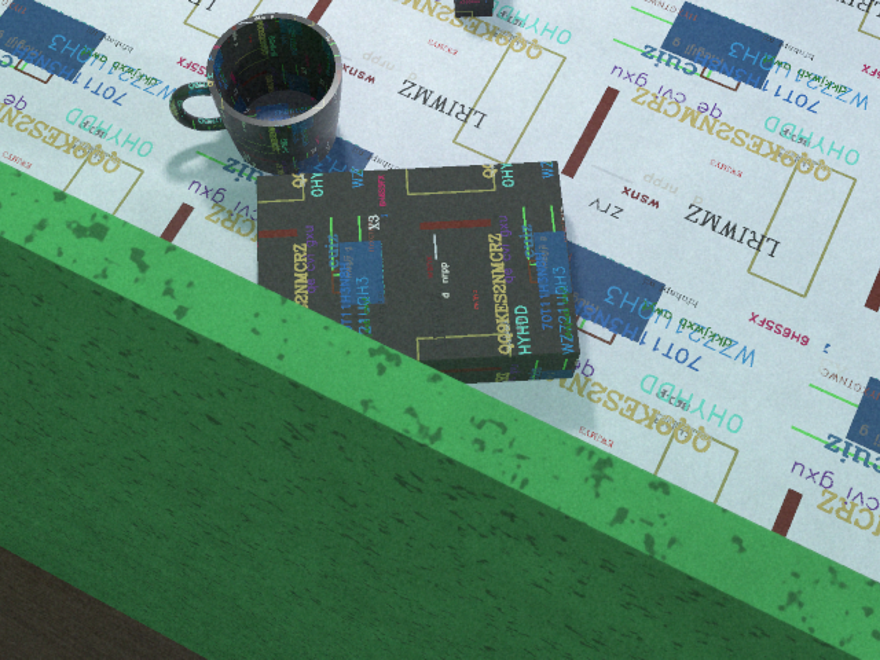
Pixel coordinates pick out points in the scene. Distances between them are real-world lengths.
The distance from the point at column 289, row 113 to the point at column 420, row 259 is 18.4 centimeters.
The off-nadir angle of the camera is 23 degrees.
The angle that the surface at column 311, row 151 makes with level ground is 83 degrees.
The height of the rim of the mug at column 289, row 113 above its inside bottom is 7.9 centimeters.
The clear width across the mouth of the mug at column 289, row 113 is 8.7 centimeters.
